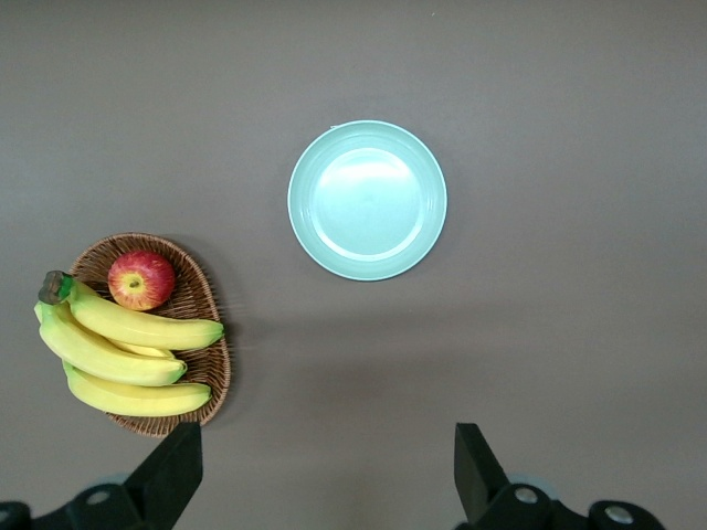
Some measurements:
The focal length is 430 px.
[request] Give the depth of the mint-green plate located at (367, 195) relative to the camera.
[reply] 54.7 cm
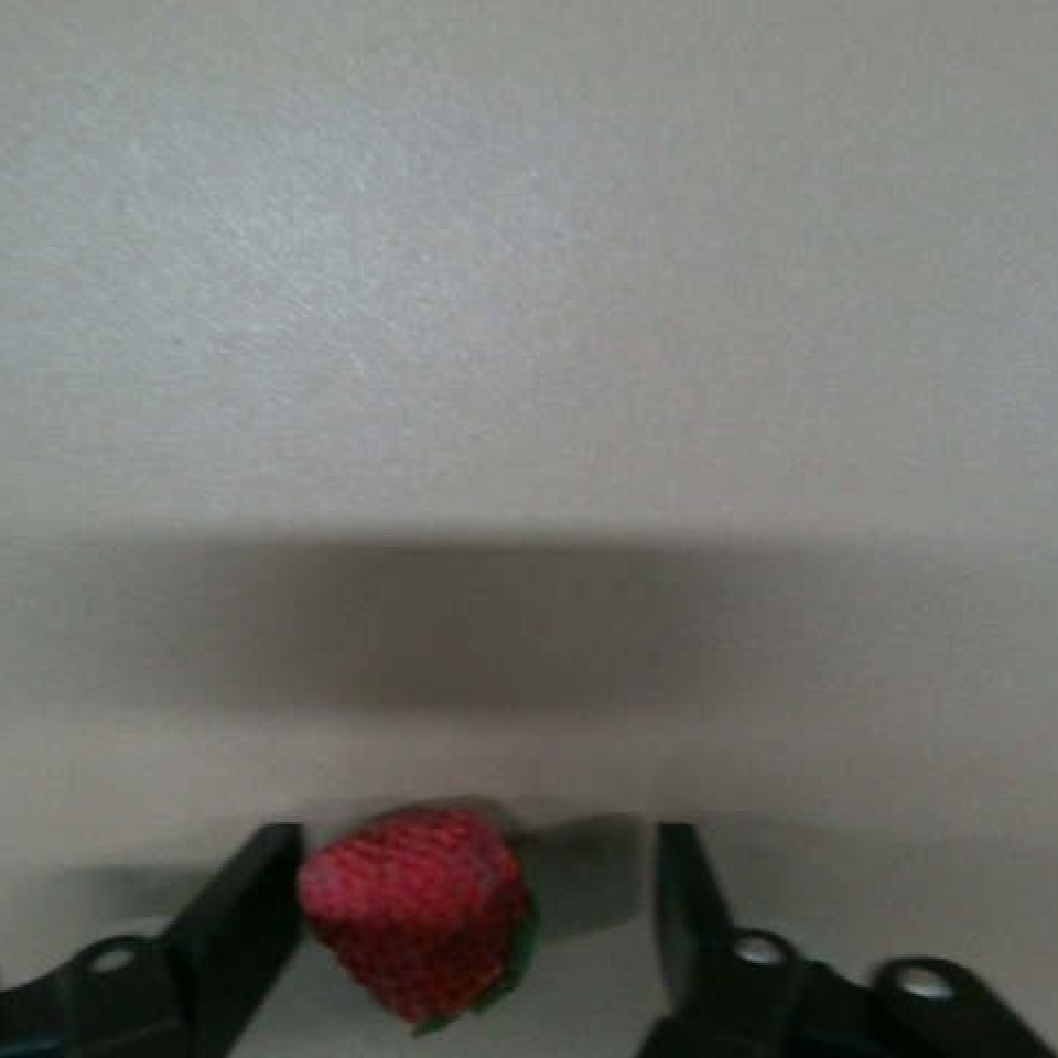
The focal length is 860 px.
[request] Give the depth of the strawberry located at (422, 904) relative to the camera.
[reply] 12.9 cm
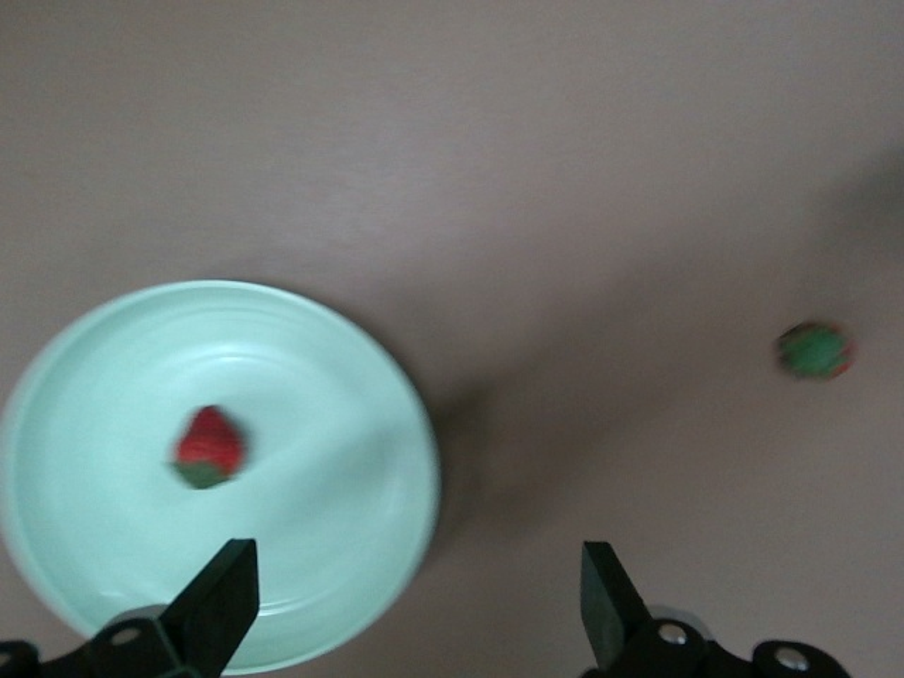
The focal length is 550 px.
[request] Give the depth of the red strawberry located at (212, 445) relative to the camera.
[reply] 25.2 cm
